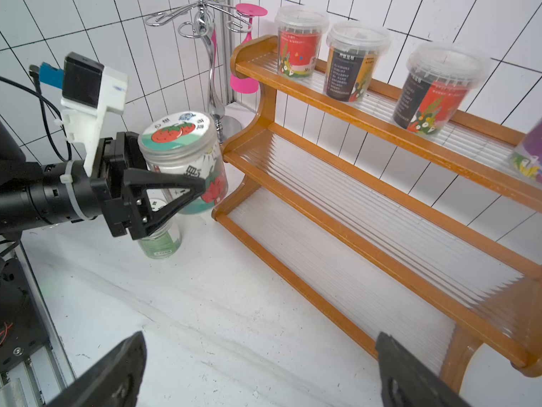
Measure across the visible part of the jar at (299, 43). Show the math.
Physical size ≈ 5.5 cm
Opposite edges: (278, 36), (318, 49)
Size in pixels = √((318 − 278)² + (49 − 36)²) = 42 px
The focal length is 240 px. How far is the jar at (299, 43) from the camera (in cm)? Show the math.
Distance from the camera = focal length × physical size ÷ size in pixels = 240 × 5.5 ÷ 42 = 31.4 cm
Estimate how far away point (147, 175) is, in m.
0.242
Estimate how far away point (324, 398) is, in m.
0.358
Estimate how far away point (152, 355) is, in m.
0.389
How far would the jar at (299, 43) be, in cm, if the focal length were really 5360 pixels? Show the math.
Distance from the camera = focal length × physical size ÷ size in pixels = 5360 × 5.5 ÷ 42 = 701.9 cm
